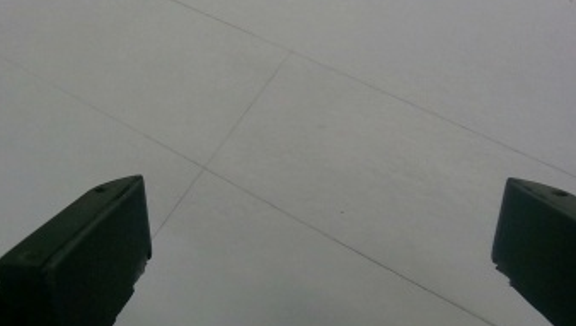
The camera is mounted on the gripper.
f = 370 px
Tell me how far into the scene point 217,325 sits, measured from the camera.
About 16.1 centimetres.
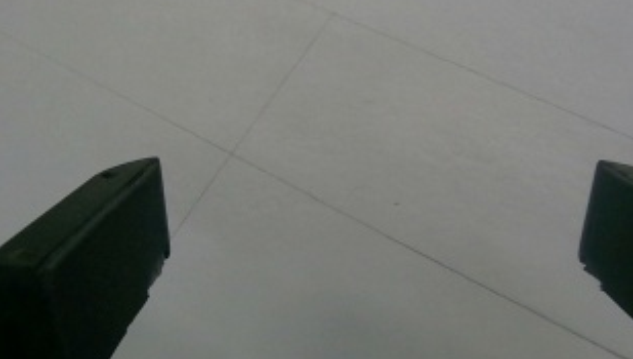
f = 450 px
Tell me how far into the scene point 244,286 sits, measured from the camera.
About 17.6 centimetres.
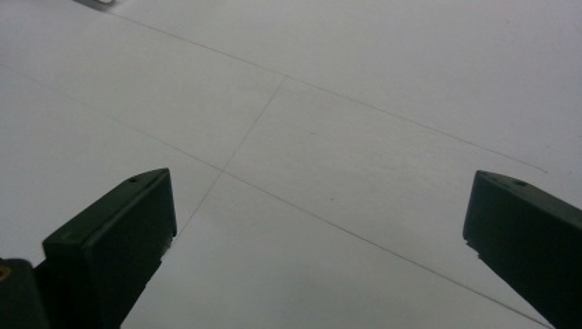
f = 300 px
Tell me how far into the scene point 531,176 sits, measured from the camera.
About 19.0 centimetres.
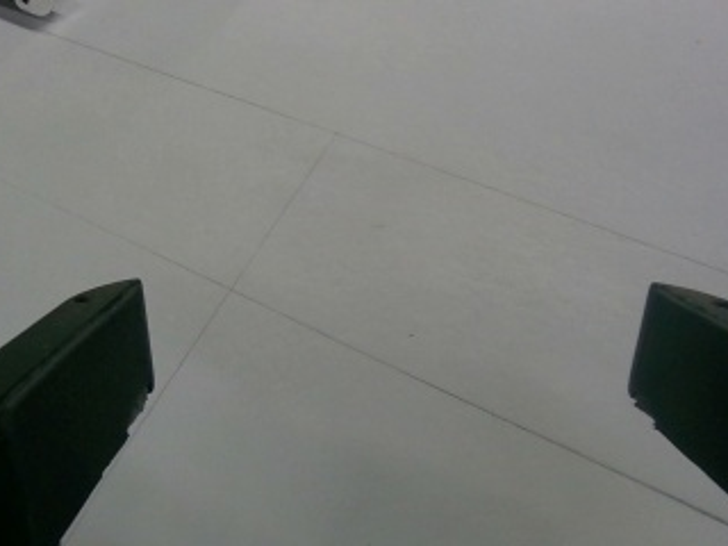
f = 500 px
Tell me how far into the scene point 183,403 sits, measured from the camera.
About 17.9 centimetres.
